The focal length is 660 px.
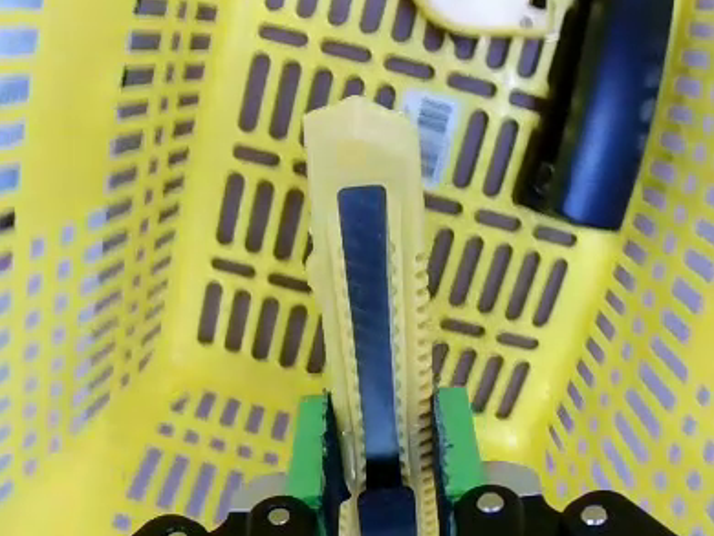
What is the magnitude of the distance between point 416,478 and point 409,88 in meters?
0.18

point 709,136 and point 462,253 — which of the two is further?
point 462,253

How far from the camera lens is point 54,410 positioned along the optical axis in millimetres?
219

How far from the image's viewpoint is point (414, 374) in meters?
0.13

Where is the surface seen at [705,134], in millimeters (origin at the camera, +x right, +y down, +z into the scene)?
(136, -52, 231)

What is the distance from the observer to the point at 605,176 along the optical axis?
0.24m

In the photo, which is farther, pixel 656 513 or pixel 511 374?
pixel 511 374

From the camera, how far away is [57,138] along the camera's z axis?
17.6 centimetres

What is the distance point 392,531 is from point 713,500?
12.1 cm

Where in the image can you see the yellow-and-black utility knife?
(372, 339)

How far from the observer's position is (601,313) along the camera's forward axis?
294mm

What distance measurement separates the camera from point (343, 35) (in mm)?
271

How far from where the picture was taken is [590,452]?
0.909ft

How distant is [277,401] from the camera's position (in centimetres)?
31.9

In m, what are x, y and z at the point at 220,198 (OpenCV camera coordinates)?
(-0.063, -0.032, 0.298)

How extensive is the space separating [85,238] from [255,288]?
0.11 m

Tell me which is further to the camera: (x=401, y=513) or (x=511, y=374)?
(x=511, y=374)

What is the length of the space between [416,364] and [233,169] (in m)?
0.19
